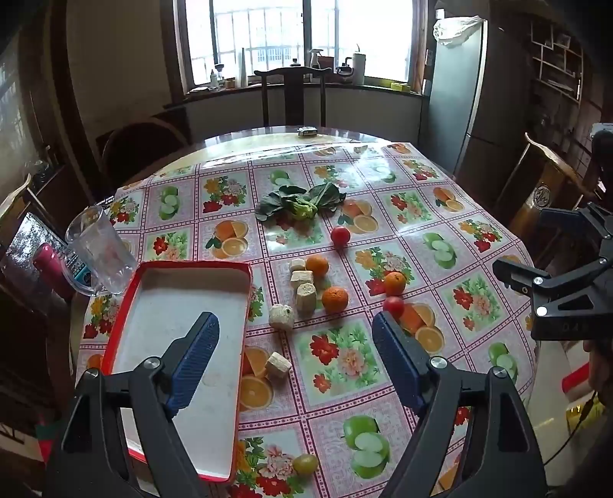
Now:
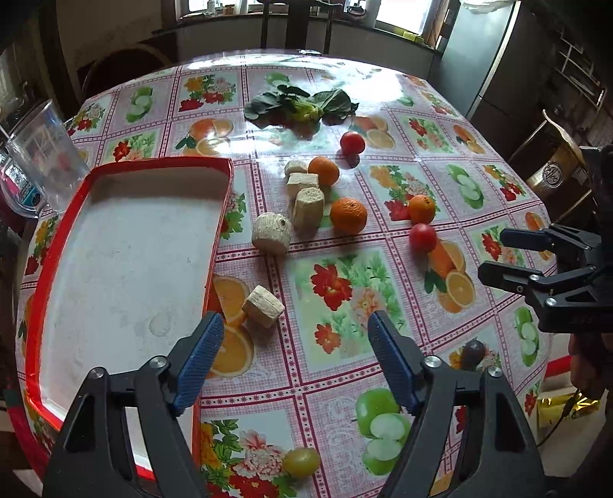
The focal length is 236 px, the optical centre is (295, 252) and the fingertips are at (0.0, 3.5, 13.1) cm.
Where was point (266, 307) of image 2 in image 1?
[280, 365]
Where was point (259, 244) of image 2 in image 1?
[274, 325]
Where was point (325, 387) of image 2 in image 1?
[321, 414]
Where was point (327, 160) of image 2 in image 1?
[320, 256]
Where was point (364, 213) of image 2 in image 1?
[346, 297]
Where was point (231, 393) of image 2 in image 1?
[258, 420]
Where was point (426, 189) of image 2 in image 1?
[403, 262]
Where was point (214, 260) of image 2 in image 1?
[245, 336]
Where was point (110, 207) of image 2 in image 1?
[159, 295]
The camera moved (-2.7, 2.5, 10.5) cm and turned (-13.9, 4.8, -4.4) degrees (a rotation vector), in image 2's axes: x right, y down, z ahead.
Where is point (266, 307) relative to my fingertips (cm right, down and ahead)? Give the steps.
Same point in image 1: (280, 365)
Lens distortion: too large to triangulate
Depth ~ 16.7 cm
Right of the camera = (x - centre x) * depth / focal length = (266 - 295) * 16.7 / 236 = -2.1 cm
Down from the camera = (y - centre y) * depth / focal length = (307 - 252) * 16.7 / 236 = 3.9 cm
Offset = (right, down, depth) - fingertips = (-2.1, 3.9, 16.7) - (0.0, 3.5, 13.1) = (-2.1, 0.4, 3.6) cm
Between the fingers? no
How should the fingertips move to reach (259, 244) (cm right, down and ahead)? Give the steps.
Same point in image 1: (274, 325)
Lens distortion: too large to triangulate
Depth ~ 19.6 cm
Right of the camera = (x - centre x) * depth / focal length = (259 - 295) * 19.6 / 236 = -3.0 cm
Down from the camera = (y - centre y) * depth / focal length = (244 - 252) * 19.6 / 236 = -0.7 cm
Offset = (right, down, depth) - fingertips = (-3.0, -0.7, 19.6) - (0.0, 3.5, 13.1) = (-3.0, -4.2, 6.5) cm
Between the fingers? no
